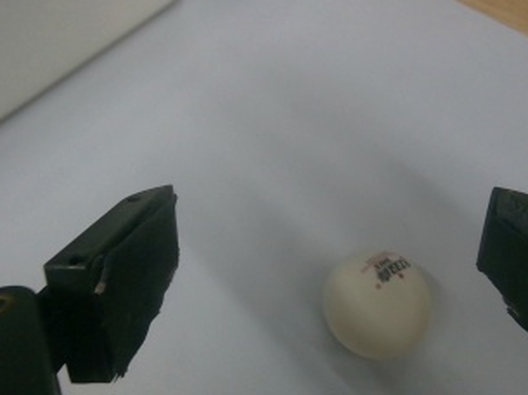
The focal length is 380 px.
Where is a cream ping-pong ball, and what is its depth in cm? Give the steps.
Position in the image: (376, 288)
Edge pixels: (339, 265), (416, 342)
Size in the image = sqrt((416 - 339)^2 + (342 - 265)^2) = 109 px
Real size ≈ 3.7 cm
Distance from the camera = focal length * real size / size in the image = 380 * 3.7 / 109 = 12.9 cm
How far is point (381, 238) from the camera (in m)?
0.176
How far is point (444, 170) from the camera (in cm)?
18.8
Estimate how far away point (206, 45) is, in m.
0.234
